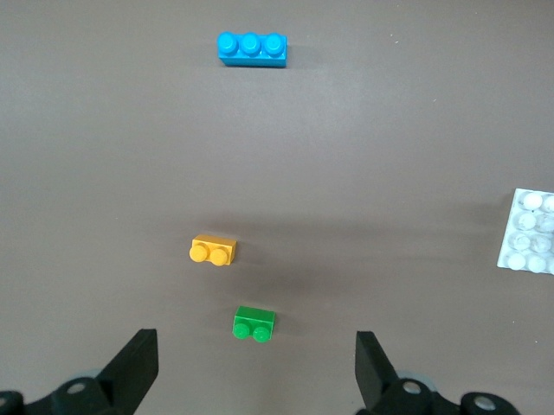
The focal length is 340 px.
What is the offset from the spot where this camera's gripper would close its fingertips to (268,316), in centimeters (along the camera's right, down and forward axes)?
(-0.8, 11.0, 38.6)

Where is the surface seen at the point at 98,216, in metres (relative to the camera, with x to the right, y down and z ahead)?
(-0.301, 0.009, 0.553)

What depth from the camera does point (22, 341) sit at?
601 mm

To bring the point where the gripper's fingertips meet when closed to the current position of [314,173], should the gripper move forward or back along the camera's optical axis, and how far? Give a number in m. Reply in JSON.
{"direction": "forward", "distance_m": 0.360}

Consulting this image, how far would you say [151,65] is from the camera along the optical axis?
507 millimetres

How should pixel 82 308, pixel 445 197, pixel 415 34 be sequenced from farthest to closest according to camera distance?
pixel 82 308
pixel 445 197
pixel 415 34

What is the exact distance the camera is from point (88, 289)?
0.576 metres

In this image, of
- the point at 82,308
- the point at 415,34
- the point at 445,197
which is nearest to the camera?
the point at 415,34

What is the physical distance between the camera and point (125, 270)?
0.567m

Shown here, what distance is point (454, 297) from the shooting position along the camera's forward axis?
54.9cm

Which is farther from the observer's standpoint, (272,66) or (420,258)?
(420,258)

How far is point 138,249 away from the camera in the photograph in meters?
0.559

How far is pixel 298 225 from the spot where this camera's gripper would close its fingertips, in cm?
37.9

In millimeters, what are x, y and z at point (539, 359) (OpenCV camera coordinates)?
(437, 249, 560)

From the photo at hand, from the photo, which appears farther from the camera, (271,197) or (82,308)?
(82,308)

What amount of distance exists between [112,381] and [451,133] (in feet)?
1.750

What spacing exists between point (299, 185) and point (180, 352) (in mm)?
361

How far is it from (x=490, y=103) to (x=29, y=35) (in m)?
0.701

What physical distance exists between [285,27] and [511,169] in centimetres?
40.4

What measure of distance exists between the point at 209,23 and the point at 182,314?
1.533ft

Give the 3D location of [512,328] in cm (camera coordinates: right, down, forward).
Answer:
(38.7, 19.6, 55.4)

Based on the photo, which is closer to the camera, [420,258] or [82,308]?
[420,258]

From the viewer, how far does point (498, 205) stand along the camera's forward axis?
0.521 meters

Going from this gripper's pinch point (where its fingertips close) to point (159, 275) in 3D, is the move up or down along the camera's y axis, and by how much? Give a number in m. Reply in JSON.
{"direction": "down", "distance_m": 0.046}

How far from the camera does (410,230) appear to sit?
533 mm

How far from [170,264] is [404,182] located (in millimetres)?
402

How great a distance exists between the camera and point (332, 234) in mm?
540
